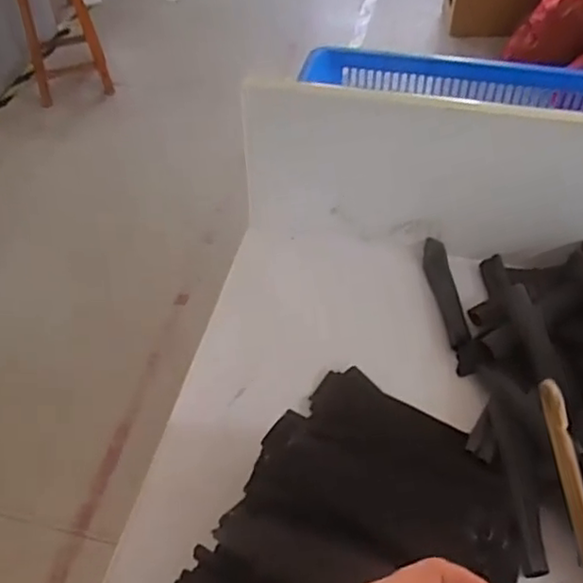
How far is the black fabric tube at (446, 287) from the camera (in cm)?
89.3
